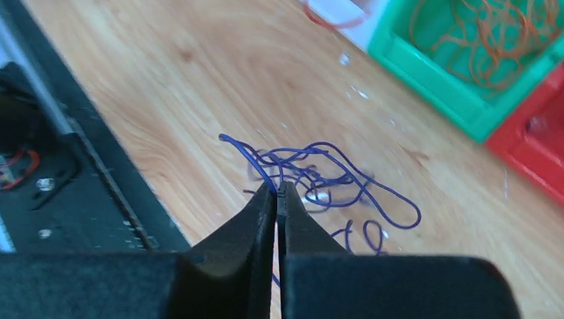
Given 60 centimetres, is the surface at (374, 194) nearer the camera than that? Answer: yes
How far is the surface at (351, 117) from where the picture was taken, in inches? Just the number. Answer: 13.3
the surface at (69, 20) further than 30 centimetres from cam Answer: yes
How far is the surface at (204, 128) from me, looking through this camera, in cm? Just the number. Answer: 38.1
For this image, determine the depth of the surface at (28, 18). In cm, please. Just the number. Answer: 51.7
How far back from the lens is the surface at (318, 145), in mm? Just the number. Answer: 342
